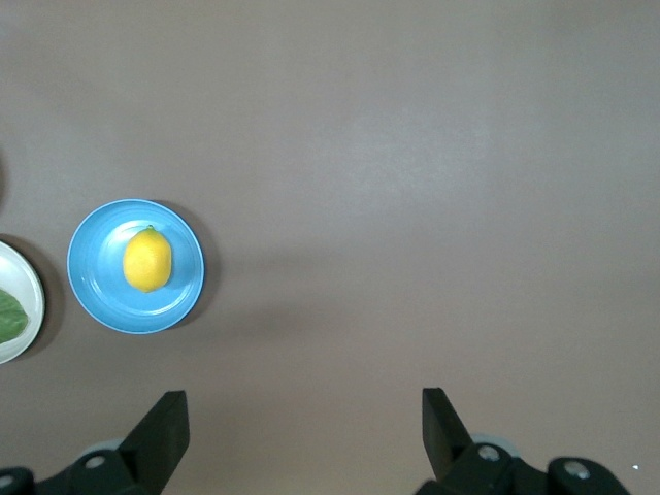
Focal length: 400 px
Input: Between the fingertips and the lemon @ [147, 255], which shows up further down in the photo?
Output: the fingertips
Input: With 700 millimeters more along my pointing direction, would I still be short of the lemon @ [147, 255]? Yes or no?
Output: no
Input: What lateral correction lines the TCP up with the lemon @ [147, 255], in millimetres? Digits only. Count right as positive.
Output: -234
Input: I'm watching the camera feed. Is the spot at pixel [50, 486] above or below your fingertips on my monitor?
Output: below
